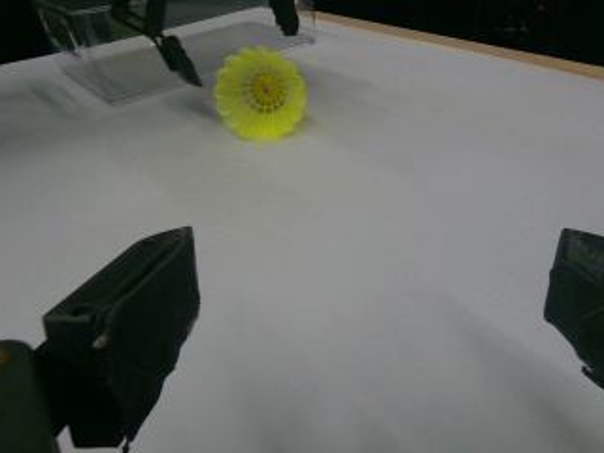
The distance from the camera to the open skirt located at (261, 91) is 29.6cm.
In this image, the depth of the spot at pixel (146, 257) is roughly 7.6cm.
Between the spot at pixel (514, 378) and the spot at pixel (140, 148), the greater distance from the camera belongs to the spot at pixel (140, 148).
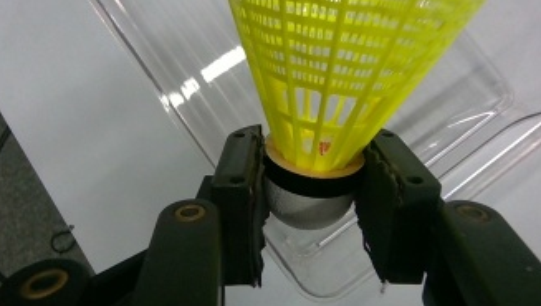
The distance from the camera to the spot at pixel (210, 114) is 19.9cm.
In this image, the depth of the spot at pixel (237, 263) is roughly 8.0cm.
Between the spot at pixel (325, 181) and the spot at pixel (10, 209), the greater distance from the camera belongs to the spot at pixel (10, 209).
